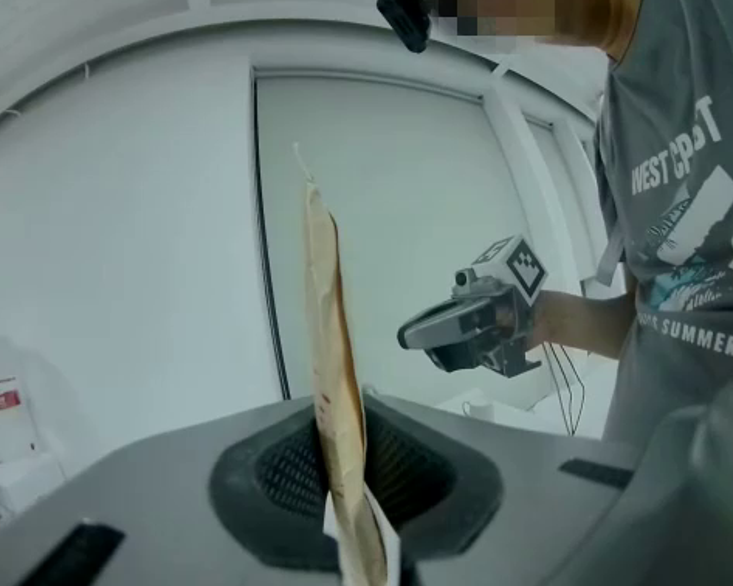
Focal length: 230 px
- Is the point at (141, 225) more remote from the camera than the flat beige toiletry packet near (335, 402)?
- Yes.
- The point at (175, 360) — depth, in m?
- Looks like 0.582 m.
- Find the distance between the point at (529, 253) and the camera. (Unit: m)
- Around 0.256 m.
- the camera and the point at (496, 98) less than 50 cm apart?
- No.
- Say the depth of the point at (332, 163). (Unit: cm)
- That's 96.3 cm.
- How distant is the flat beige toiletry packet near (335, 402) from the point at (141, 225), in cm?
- Roughly 92.7 cm in a straight line.
